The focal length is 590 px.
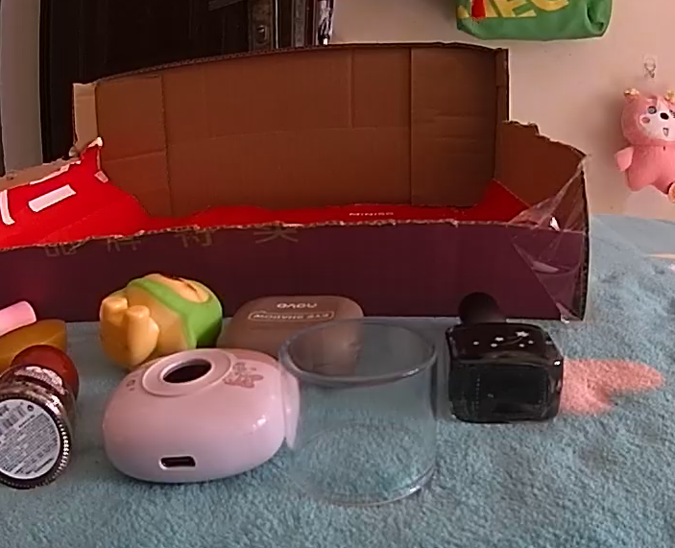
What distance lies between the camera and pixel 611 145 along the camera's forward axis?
1.211m

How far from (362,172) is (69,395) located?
361 millimetres

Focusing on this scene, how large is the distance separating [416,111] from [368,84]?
45 millimetres

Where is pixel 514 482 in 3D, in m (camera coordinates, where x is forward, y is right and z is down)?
(0.132, 0.043, 0.050)

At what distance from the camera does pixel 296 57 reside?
1.529ft

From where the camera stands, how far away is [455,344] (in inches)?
6.87

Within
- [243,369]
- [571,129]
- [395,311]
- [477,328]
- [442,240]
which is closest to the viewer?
[243,369]

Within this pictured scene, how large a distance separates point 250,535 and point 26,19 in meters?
1.729

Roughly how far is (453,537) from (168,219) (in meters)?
0.443

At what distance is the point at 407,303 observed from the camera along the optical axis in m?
0.245

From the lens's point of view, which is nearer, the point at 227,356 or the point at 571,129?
the point at 227,356

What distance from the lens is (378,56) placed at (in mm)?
459

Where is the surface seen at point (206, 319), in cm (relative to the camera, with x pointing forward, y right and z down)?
(20.7, -4.7, 1.5)

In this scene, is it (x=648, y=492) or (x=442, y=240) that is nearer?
(x=648, y=492)

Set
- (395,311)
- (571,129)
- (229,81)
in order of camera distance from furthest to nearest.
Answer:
1. (571,129)
2. (229,81)
3. (395,311)

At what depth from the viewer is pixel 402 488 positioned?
134mm

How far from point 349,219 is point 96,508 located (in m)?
0.347

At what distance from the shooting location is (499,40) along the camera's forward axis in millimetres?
1199

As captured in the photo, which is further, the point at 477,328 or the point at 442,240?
the point at 442,240

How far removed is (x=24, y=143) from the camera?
1.486 metres

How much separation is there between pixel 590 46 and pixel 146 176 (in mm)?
1056

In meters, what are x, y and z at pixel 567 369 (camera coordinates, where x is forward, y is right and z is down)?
(0.192, 0.080, 0.032)

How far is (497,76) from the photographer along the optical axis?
440 millimetres
